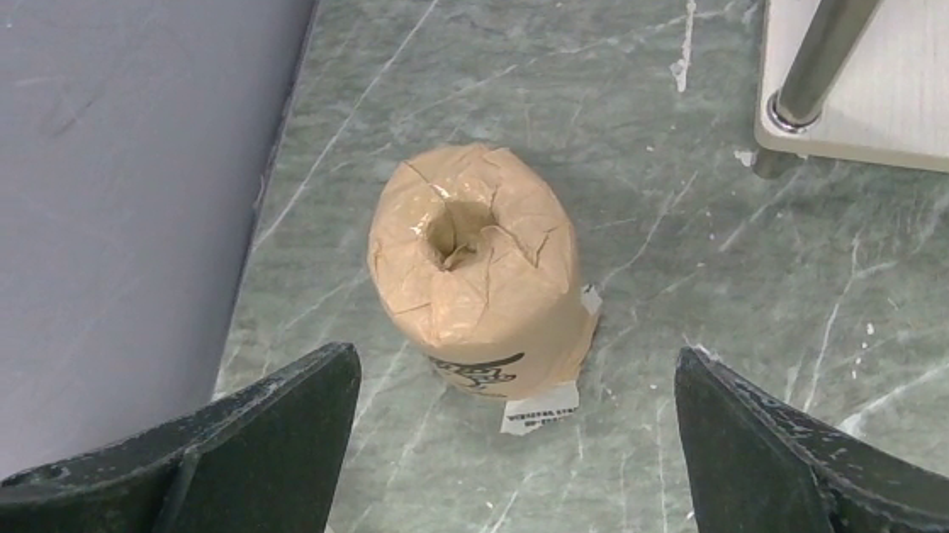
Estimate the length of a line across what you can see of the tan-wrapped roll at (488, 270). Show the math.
Real size: about 9.3 cm
Edge pixels: (384, 306), (574, 242)
Size in pixels = sqrt((574 - 384)^2 + (306 - 242)^2) = 200 px
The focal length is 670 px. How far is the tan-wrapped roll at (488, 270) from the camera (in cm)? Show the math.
Depth = focal length * real size / size in pixels = 670 * 9.3 / 200 = 31.2 cm
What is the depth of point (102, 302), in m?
0.35
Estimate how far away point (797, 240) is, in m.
0.42
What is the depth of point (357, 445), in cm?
40.4
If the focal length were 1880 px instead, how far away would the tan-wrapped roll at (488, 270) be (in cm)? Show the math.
Depth = focal length * real size / size in pixels = 1880 * 9.3 / 200 = 87.4 cm
